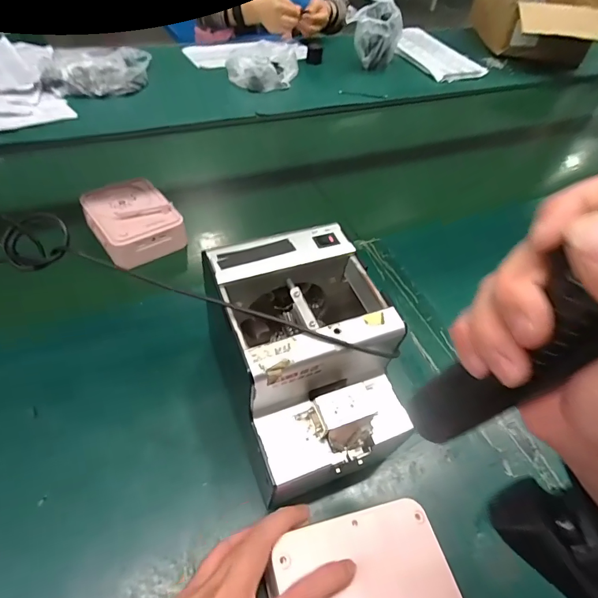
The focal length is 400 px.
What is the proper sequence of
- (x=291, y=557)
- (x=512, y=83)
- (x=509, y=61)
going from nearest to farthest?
(x=291, y=557), (x=512, y=83), (x=509, y=61)

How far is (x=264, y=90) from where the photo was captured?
0.89 m

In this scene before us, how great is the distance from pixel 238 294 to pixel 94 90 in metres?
0.69

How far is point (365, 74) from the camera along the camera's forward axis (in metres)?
1.04

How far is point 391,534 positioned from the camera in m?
0.30

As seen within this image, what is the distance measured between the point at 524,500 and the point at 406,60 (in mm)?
1119

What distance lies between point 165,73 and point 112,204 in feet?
1.68

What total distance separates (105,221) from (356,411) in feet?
1.29

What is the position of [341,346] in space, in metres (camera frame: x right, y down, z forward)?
(0.030, 0.034, 0.285)

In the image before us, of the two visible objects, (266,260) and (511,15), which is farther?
(511,15)

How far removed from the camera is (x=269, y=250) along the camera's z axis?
0.33 meters

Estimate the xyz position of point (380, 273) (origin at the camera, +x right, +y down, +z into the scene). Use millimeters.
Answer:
(108, -34, 535)

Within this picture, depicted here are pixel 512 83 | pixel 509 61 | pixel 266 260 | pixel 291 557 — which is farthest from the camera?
pixel 509 61

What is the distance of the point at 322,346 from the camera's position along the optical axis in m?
0.28

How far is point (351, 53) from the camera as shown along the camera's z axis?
1022mm

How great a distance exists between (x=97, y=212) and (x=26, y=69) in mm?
544

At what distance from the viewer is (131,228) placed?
0.50m

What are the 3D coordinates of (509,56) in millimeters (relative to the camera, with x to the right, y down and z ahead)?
(586, -675, 1136)

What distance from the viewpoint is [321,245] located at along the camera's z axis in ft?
1.12

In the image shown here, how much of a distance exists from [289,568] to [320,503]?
0.08 metres

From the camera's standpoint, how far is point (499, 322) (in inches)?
6.62

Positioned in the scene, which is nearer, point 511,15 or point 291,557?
point 291,557

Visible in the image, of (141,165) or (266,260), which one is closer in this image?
(266,260)
